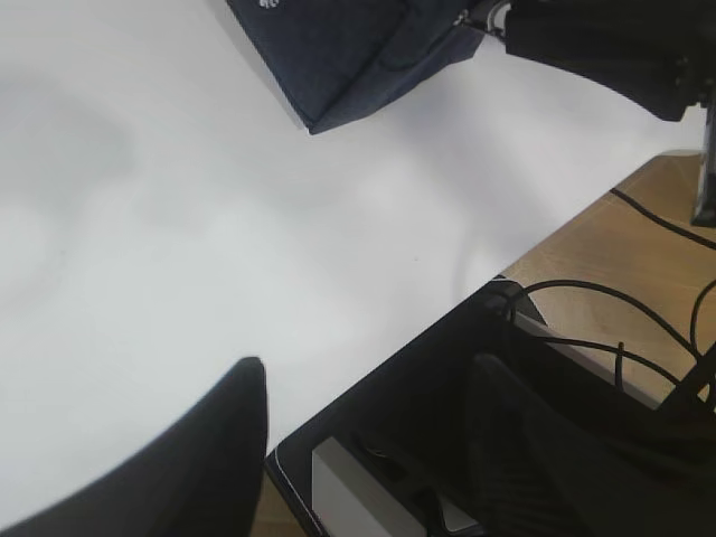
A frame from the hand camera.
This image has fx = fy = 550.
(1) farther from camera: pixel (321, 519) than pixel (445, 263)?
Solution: yes
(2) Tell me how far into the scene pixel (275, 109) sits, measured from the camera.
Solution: 309 mm
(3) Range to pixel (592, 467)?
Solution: 77 mm
